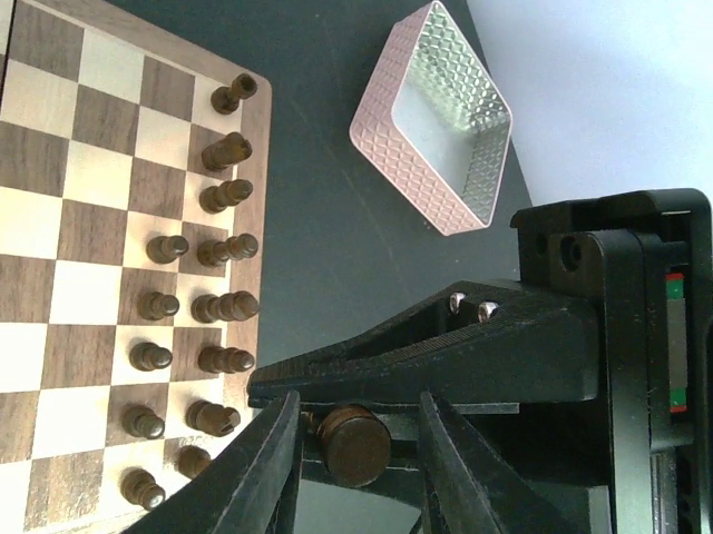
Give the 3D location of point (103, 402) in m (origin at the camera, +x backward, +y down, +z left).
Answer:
(-0.218, 0.067, 0.128)

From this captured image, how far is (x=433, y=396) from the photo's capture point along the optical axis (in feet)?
0.29

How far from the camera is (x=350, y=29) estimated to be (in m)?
0.41

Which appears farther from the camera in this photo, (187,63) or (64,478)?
(187,63)

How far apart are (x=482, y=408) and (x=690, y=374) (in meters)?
0.04

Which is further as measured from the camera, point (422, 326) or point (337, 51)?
point (337, 51)

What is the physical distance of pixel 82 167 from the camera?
8.68 inches

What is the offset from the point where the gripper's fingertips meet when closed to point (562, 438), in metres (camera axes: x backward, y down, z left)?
(-0.013, 0.009, -0.050)

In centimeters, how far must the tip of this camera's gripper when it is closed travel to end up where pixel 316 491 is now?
27.9

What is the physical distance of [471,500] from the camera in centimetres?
5.5

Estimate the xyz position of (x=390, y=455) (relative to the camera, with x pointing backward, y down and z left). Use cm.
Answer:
(-9.4, 4.0, -0.7)

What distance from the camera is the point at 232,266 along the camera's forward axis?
0.28 meters

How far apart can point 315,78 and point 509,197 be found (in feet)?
1.15

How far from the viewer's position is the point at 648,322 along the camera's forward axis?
0.293ft

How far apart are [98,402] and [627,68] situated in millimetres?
661

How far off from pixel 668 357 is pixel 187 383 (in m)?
0.23

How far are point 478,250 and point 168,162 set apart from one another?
0.38 metres

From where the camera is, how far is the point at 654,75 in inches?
21.13

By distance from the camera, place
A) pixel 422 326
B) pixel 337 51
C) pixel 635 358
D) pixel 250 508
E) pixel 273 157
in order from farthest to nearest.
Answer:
pixel 337 51, pixel 273 157, pixel 422 326, pixel 635 358, pixel 250 508

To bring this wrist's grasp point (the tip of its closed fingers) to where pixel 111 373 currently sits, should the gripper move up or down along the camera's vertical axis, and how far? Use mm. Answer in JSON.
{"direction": "down", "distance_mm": 20}

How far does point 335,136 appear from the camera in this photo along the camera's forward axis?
382mm

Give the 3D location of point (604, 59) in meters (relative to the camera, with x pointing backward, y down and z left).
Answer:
(-0.559, -0.271, -0.318)

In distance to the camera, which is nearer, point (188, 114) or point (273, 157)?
point (188, 114)

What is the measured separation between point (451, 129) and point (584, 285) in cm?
46.2

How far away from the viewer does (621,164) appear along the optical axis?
60.5 centimetres

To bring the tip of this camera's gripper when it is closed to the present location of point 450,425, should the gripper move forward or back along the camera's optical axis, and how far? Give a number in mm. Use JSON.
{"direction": "back", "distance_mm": 20}

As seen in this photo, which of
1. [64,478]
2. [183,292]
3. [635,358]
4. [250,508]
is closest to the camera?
[250,508]
